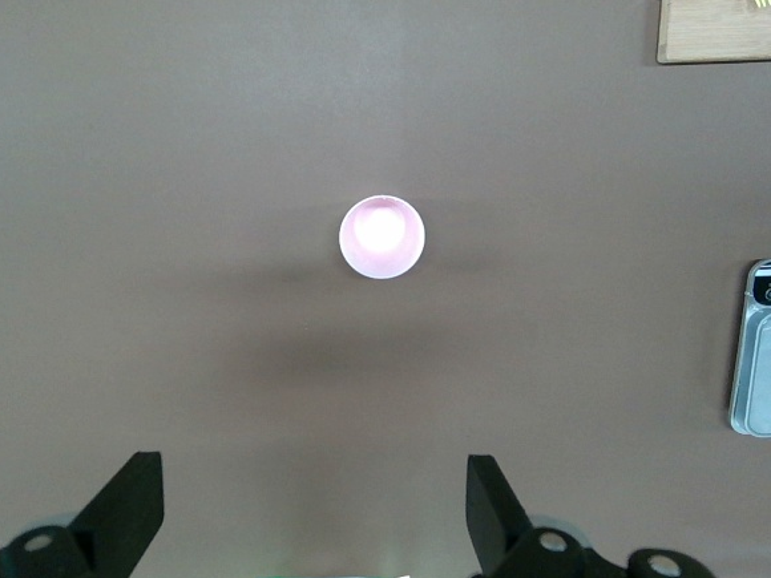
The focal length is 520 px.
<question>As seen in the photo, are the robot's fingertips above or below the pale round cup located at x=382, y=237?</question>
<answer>below</answer>
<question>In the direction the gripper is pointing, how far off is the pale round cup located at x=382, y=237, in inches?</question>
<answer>14.1 in</answer>
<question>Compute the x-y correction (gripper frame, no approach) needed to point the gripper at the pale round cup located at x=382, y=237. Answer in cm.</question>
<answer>right: 4.2 cm, up: 6.6 cm</answer>
